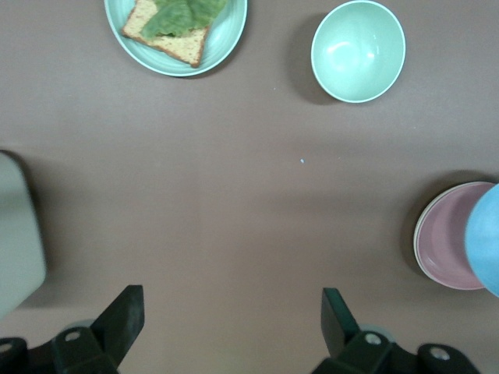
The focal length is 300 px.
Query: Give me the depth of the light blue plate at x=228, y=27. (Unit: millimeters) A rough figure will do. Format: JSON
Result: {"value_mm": 448}
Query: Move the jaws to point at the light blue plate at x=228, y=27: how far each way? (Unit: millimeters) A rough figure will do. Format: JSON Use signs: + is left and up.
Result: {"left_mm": 26, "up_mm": 279}
